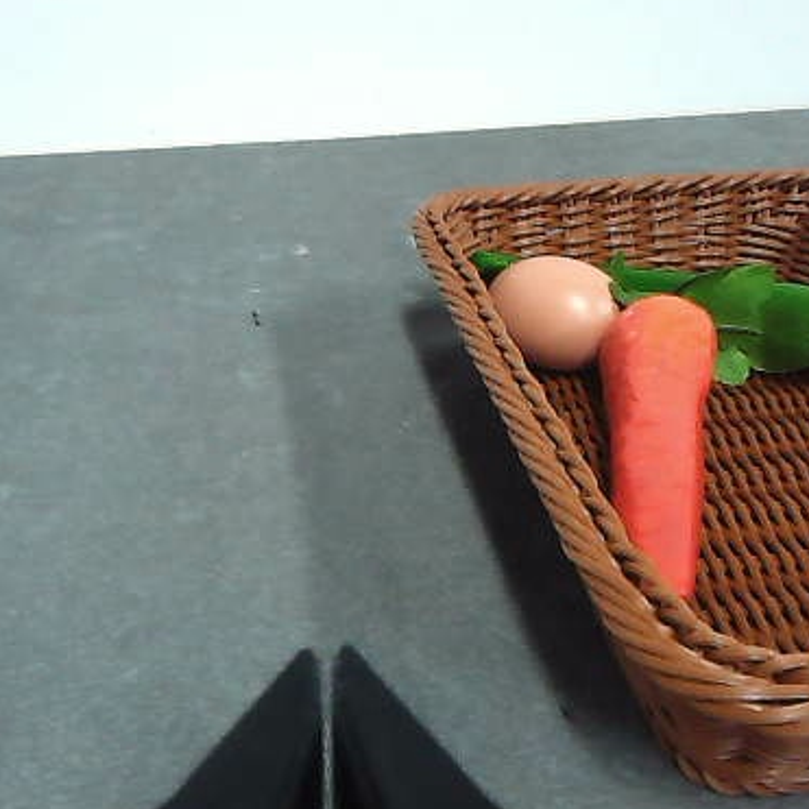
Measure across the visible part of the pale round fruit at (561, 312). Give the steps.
Real span ≈ 4.6 cm
Edge pixels: (535, 259), (588, 364)
Span in the image = √((588 − 535)² + (364 − 259)²) = 118 px
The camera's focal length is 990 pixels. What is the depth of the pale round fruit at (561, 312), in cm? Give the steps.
Depth = focal length × real span ÷ span in the image = 990 × 4.6 ÷ 118 = 38.6 cm
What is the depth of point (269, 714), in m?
0.10
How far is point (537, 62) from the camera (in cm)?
70.7
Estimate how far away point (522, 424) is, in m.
0.28
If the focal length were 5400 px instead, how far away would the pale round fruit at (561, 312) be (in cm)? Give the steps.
Depth = focal length × real span ÷ span in the image = 5400 × 4.6 ÷ 118 = 210.5 cm
